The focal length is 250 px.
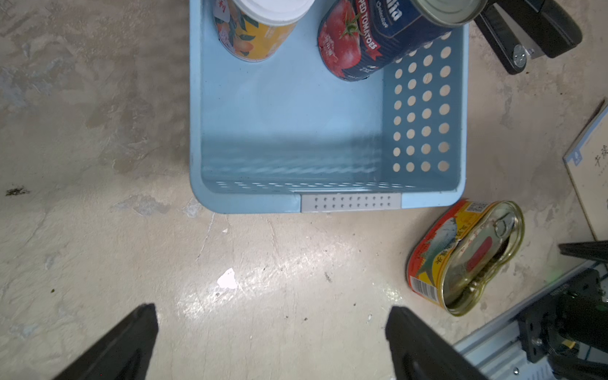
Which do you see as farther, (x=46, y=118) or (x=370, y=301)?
(x=370, y=301)

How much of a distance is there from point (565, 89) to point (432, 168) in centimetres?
38.3

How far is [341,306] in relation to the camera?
0.889 feet

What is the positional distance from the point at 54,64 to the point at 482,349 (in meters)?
0.551

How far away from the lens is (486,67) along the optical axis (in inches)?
13.76

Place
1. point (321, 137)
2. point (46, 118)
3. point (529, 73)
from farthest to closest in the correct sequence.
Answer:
point (529, 73) > point (321, 137) > point (46, 118)

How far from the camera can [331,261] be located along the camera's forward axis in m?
0.262

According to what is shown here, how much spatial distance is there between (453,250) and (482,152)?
0.157m

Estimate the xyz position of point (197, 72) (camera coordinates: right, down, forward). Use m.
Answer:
(-0.056, -0.058, 0.121)

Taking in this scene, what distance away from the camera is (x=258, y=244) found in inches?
8.95

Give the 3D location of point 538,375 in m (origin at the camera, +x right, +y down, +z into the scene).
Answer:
(0.353, 0.263, 0.424)

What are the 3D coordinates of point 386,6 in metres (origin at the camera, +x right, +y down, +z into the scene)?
(0.055, -0.117, 0.169)

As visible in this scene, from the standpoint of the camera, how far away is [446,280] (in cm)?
27.2

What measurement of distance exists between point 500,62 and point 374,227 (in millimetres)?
289

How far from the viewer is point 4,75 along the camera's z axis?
5.62 inches

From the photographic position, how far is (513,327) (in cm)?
39.7

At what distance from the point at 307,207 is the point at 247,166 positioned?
8.9 cm

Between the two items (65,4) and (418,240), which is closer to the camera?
(65,4)

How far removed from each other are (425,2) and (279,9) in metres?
0.089

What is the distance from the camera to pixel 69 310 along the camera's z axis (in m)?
0.167

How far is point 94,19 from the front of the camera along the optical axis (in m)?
0.163

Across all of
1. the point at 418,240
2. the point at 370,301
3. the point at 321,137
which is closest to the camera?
the point at 321,137
